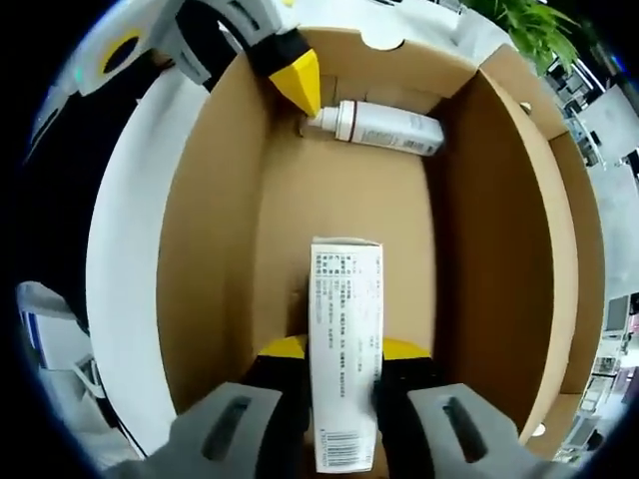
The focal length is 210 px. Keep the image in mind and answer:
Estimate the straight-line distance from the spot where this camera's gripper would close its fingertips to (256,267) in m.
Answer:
0.075

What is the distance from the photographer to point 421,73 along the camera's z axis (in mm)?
103

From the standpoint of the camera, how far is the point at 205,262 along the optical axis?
2.96 inches

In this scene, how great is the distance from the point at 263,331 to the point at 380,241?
0.335ft

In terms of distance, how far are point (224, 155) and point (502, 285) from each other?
0.163 metres

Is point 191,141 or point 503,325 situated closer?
point 191,141

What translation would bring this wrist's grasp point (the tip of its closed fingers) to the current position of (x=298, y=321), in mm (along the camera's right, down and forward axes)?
(-35, -4, 2)

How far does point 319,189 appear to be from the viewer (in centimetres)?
14.8

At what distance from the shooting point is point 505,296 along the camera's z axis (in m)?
0.087

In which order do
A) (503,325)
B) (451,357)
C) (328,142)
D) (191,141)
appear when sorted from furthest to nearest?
(328,142)
(451,357)
(503,325)
(191,141)

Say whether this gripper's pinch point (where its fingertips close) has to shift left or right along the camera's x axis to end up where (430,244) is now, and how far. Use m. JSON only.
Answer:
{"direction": "right", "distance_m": 0.063}

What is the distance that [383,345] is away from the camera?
3.43 inches

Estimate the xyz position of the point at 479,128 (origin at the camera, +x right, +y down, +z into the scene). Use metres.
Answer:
(0.099, -0.079, 0.101)

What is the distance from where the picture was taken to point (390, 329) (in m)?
0.135

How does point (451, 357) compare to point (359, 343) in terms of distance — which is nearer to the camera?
point (359, 343)

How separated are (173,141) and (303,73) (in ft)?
0.534

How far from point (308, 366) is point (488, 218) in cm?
13.1

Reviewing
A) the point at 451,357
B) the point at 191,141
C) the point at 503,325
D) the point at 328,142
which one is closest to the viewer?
the point at 191,141

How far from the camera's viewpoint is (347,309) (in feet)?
0.245

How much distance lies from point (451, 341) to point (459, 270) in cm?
5.4

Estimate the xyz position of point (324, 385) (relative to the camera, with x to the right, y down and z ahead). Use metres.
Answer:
(-0.004, 0.055, 0.068)

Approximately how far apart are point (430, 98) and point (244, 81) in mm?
138

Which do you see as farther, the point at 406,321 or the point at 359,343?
the point at 406,321

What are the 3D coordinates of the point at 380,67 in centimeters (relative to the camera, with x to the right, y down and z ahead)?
(3.2, -12.1, 10.4)

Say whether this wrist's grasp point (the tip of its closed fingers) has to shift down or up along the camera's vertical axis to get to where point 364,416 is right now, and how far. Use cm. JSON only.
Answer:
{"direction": "down", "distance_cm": 1.8}

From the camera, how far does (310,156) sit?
0.153m

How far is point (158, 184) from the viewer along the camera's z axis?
141 mm
